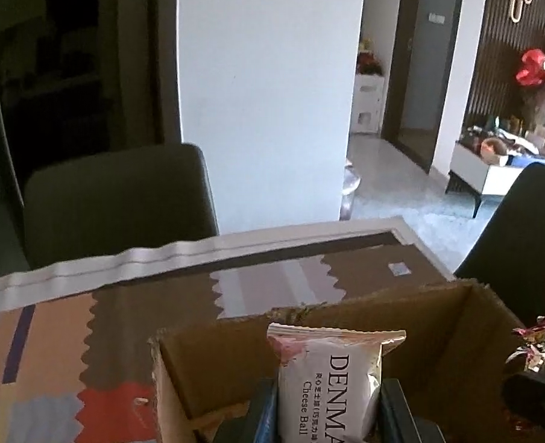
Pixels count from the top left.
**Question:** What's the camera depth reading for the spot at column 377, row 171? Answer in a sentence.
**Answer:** The spot at column 377, row 171 has a depth from the camera of 2.70 metres.

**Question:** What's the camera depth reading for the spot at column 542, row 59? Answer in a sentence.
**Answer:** The spot at column 542, row 59 has a depth from the camera of 1.78 metres.

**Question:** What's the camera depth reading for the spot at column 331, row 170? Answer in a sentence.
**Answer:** The spot at column 331, row 170 has a depth from the camera of 1.40 metres.

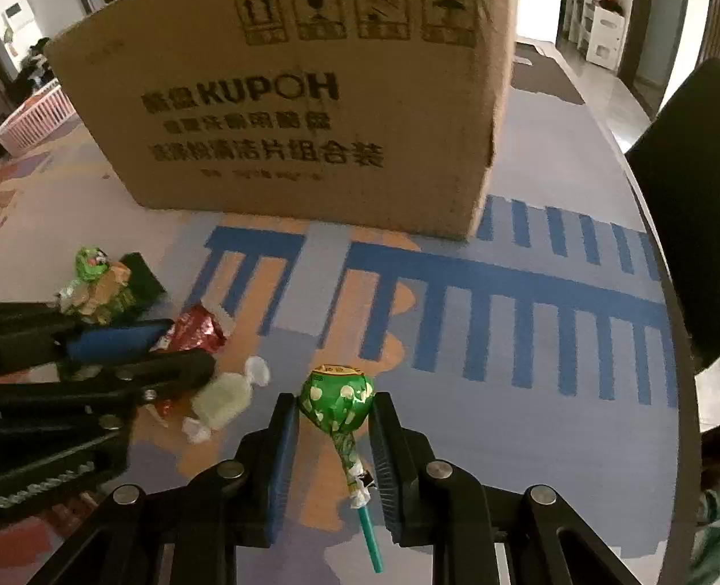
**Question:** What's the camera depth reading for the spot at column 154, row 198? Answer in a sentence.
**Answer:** The spot at column 154, row 198 has a depth from the camera of 0.21 metres.

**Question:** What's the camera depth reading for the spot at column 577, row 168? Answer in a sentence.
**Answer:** The spot at column 577, row 168 has a depth from the camera of 0.21 metres.

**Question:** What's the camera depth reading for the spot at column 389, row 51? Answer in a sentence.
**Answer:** The spot at column 389, row 51 has a depth from the camera of 0.10 metres.

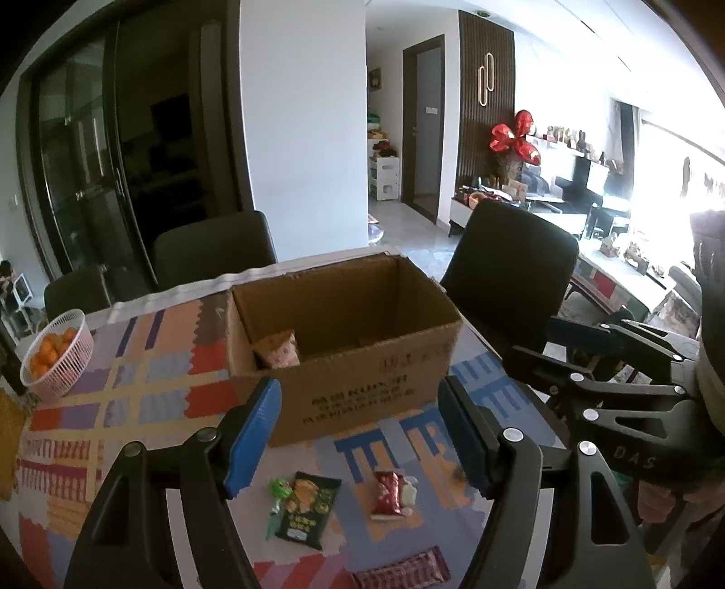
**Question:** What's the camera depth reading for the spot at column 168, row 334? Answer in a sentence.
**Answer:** The spot at column 168, row 334 has a depth from the camera of 0.47 metres.

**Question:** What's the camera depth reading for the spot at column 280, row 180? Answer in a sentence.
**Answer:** The spot at column 280, row 180 has a depth from the camera of 1.20 metres.

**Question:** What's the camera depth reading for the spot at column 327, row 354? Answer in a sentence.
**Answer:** The spot at column 327, row 354 has a depth from the camera of 0.42 metres.

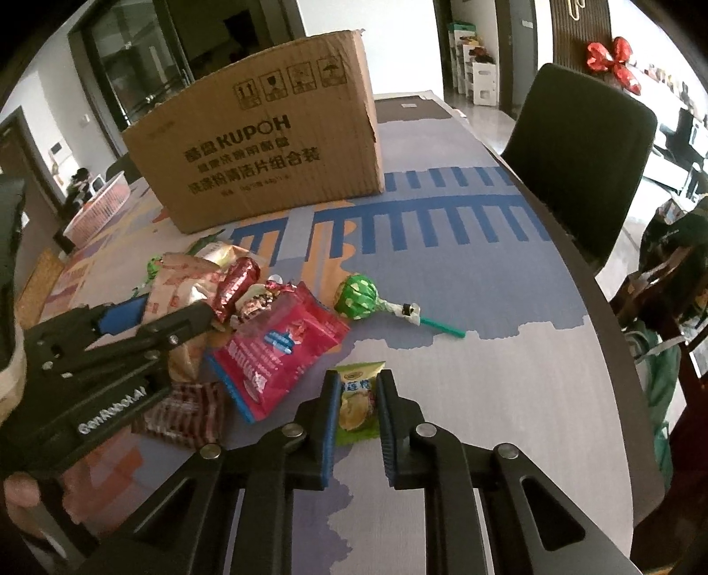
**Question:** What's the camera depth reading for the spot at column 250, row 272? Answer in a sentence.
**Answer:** The spot at column 250, row 272 has a depth from the camera of 0.18 metres.

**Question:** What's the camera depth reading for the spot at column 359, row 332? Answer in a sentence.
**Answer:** The spot at column 359, row 332 has a depth from the camera of 0.16 metres.

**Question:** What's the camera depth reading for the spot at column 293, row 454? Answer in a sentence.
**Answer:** The spot at column 293, row 454 has a depth from the camera of 0.07 metres.

